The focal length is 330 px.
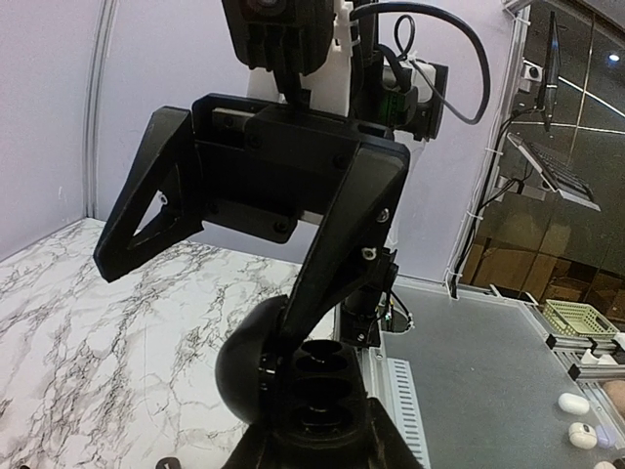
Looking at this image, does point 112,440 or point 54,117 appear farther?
point 54,117

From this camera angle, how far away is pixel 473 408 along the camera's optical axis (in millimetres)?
415

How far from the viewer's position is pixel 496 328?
64.4cm

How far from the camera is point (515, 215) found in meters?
2.409

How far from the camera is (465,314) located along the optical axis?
2.240 feet

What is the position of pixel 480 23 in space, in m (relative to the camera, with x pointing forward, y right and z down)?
(0.582, 0.373, -0.499)

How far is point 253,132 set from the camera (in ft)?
0.446

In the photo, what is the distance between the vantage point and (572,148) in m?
2.165

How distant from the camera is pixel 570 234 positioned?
2.413 meters

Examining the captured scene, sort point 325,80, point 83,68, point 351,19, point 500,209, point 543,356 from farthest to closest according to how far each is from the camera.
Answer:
1. point 500,209
2. point 83,68
3. point 543,356
4. point 325,80
5. point 351,19

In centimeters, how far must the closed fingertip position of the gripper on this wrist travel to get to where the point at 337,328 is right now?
47.9

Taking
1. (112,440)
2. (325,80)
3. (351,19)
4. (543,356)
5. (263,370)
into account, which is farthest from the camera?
(543,356)

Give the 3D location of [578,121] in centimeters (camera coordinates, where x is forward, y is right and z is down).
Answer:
(208.4, 222.2, -102.1)

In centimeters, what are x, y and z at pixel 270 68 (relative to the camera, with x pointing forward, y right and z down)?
(11.4, -1.8, -6.6)

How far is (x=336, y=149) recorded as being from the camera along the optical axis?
130 millimetres

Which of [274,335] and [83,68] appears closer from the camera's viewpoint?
[274,335]

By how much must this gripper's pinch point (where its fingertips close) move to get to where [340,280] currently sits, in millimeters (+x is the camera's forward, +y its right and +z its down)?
(43, 8, -37)

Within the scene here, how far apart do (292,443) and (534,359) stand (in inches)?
27.20

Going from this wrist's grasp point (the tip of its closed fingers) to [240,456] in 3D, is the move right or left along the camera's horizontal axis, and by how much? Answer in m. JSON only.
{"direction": "left", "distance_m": 0.017}

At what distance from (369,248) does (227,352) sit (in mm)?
81

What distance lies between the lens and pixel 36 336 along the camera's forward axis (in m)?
0.352

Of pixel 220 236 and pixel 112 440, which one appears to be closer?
pixel 112 440

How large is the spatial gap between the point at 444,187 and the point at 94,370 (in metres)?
0.763

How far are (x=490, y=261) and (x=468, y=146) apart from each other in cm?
222.2

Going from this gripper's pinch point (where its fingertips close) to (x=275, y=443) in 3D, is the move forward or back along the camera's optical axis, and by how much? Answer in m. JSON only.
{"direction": "back", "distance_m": 0.029}

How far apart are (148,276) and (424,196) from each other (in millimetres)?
620

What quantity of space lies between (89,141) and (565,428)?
4.049ft
